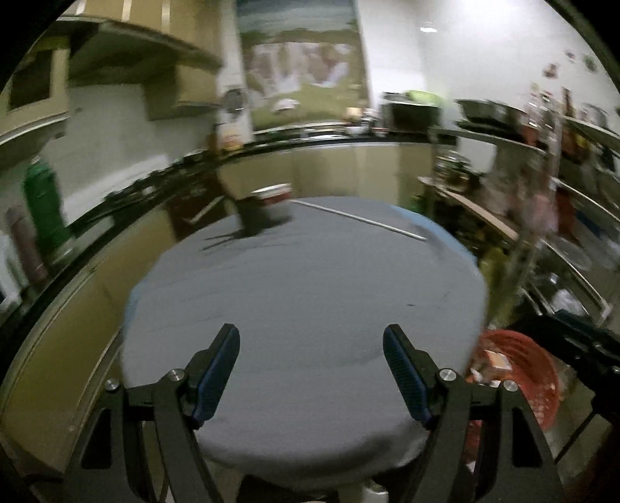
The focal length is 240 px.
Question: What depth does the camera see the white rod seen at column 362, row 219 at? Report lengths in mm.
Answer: Maybe 693 mm.

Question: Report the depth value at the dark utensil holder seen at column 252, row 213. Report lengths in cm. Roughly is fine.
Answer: It's 67 cm away.

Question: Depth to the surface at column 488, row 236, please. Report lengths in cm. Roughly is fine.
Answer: 79 cm.

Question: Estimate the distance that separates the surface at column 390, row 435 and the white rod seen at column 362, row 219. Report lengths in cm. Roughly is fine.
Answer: ~59 cm

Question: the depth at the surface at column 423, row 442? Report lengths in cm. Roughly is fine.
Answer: That's 21 cm.

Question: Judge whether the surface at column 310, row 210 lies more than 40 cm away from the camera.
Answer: Yes.

